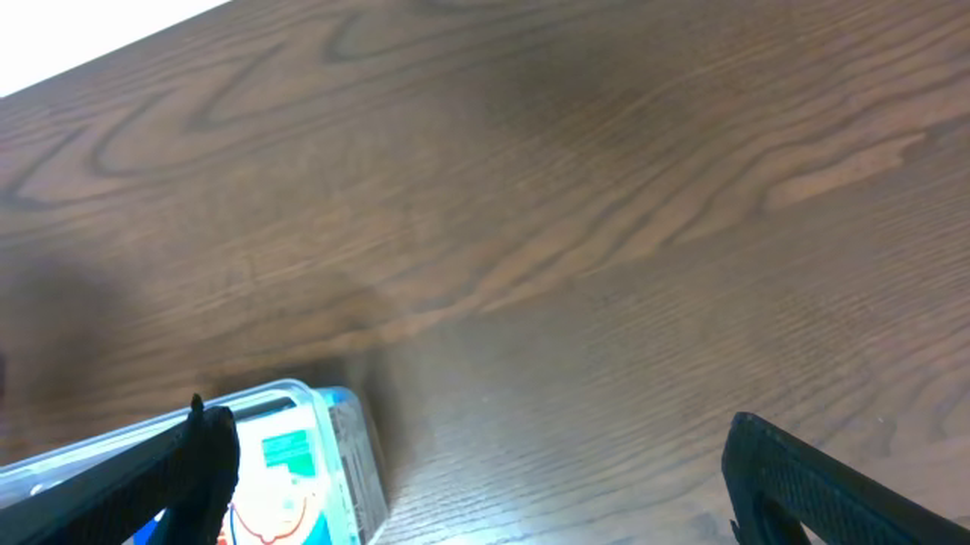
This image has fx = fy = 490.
1. How far ahead, along the approach direction, is the container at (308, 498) from the gripper fingers?
1) 0.162 m
2) 0.313 m
1
2. Relative to my fingertips, how far to the side is the container?
1) right: 0.117 m
2) left: 0.117 m
2
3. In this wrist-cam shot, should you move up or down to point straight at the container?
1) down
2) up
1
